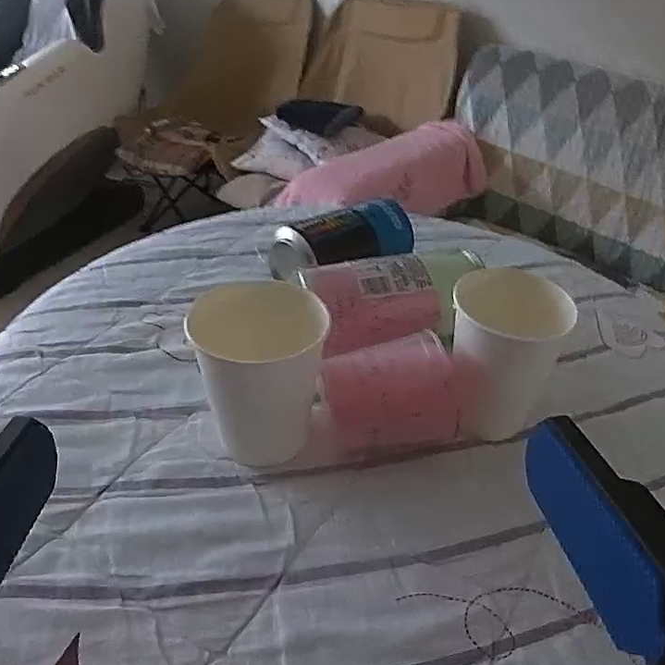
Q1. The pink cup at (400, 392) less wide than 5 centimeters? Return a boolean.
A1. false

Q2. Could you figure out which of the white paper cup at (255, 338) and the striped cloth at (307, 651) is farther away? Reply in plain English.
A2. the white paper cup

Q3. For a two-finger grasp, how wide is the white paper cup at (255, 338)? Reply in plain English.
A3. Roughly 6.0 centimeters.

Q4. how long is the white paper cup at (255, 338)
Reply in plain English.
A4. Best guess, 9.6 centimeters.

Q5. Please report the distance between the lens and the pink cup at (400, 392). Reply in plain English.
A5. Maybe 28.2 centimeters.

